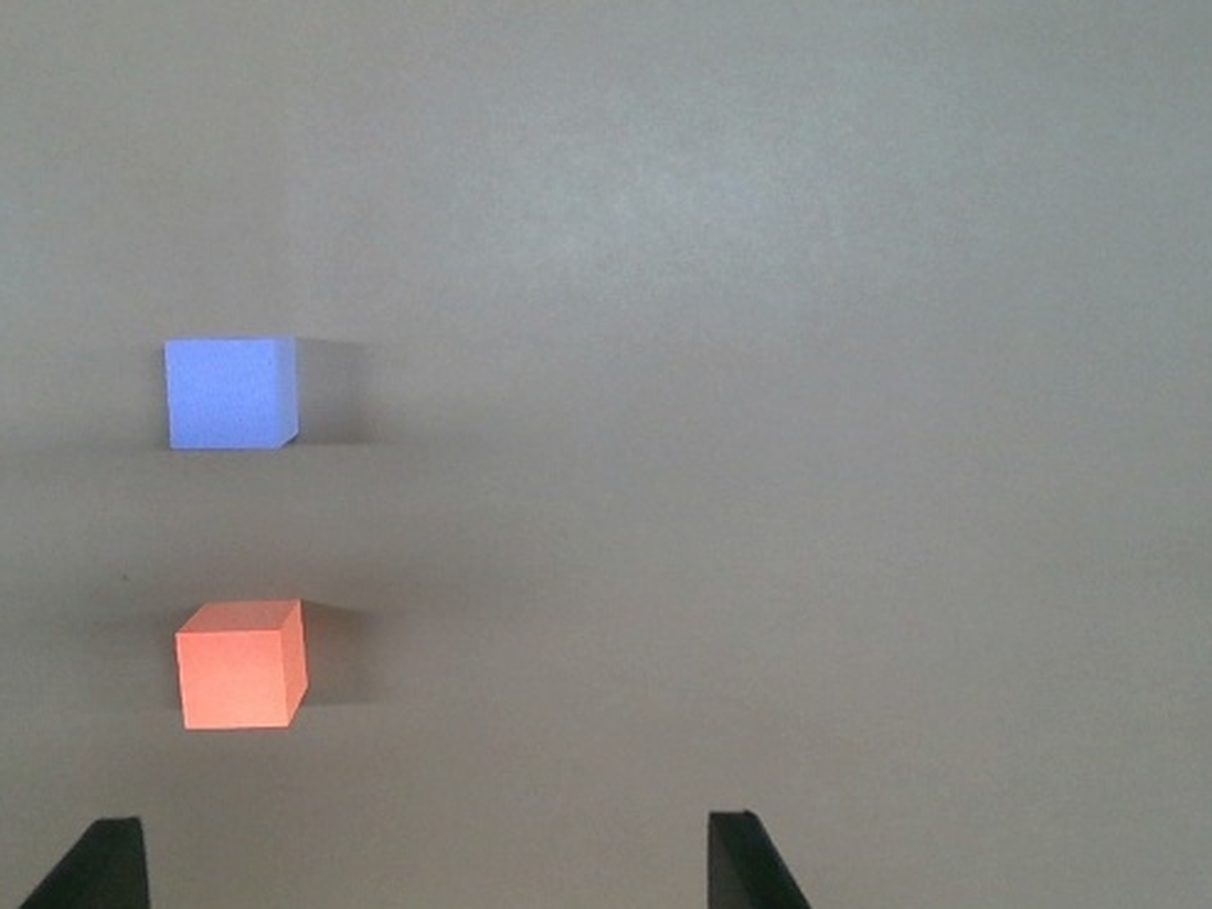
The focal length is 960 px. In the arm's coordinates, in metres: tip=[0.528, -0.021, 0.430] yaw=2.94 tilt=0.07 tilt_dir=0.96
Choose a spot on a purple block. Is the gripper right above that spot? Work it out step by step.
Purple block: at (232, 395)
Where the gripper would land: (486, 457)
Gap right in the image ≈ -0.136 m
Gap up in the image ≈ 0.045 m
Image right, in the arm's axes = (cos(yaw), sin(yaw)) = (cos(2.94), sin(2.94)) = (-0.980, 0.200)
Image up, in the arm's axes = (-sin(yaw), cos(yaw)) = (-0.200, -0.980)
Move = gap right * image right + gap up * image up = -0.136 * (-0.980, 0.200) + 0.045 * (-0.200, -0.980) = (0.124, -0.071) m
Goal = tip + move = (0.528, -0.021) + (0.124, -0.071) = (0.652, -0.092) m
Distance to move = sqrt(0.124^2 + (-0.071)^2) = 0.143 m
Lined up (within 0.02 m)? 0.143 >= 0.02, so no
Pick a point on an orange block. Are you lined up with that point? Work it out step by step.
Orange block: at (242, 666)
Where the gripper would land: (486, 457)
Gap right in the image ≈ -0.141 m
Gap up in the image ≈ -0.111 m
Image right, in the arm's axes = (cos(yaw), sin(yaw)) = (cos(2.94), sin(2.94)) = (-0.980, 0.200)
Image up, in the arm's axes = (-sin(yaw), cos(yaw)) = (-0.200, -0.980)
Move = gap right * image right + gap up * image up = -0.141 * (-0.980, 0.200) + (-0.111) * (-0.200, -0.980) = (0.160, 0.081) m
Goal = tip + move = (0.528, -0.021) + (0.160, 0.081) = (0.688, 0.060) m
Distance to move = sqrt(0.160^2 + 0.081^2) = 0.179 m
Lined up (within 0.02 m)? 0.179 >= 0.02, so no
